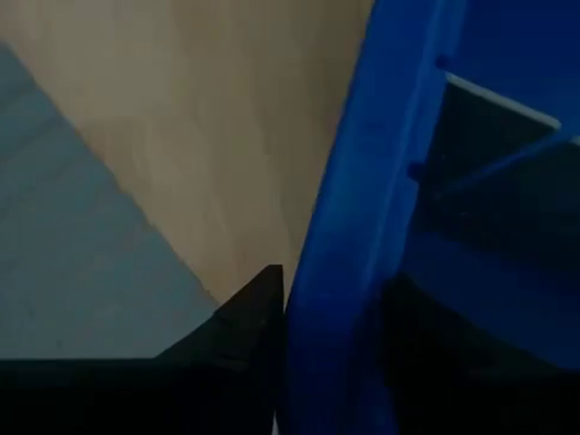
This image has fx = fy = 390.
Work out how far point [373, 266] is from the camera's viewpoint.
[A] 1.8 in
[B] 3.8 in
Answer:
B
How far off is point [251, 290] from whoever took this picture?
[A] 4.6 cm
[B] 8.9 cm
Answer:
B
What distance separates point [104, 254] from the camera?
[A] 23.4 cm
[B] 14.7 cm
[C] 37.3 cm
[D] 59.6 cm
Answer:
A
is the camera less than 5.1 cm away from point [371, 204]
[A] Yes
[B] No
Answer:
B
